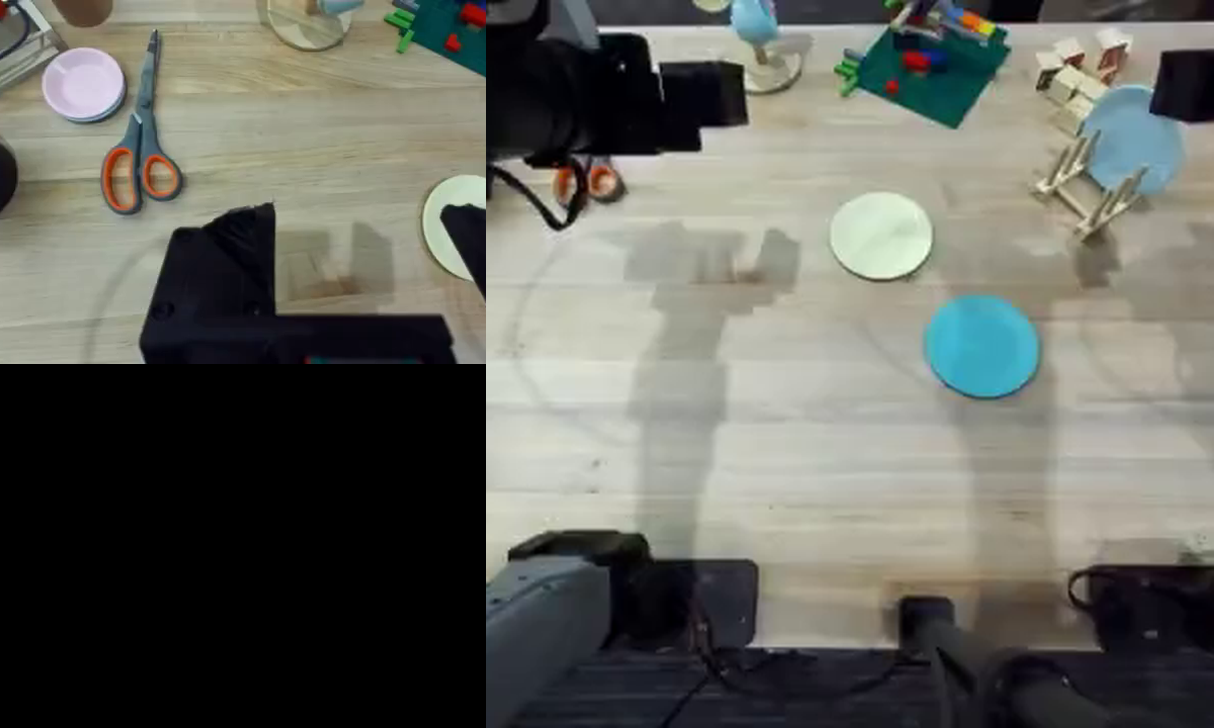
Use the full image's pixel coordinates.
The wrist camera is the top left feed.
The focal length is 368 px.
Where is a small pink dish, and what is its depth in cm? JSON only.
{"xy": [82, 83], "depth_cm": 39.0}
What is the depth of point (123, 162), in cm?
38.2
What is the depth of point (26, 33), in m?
0.36
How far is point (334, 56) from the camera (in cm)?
43.7
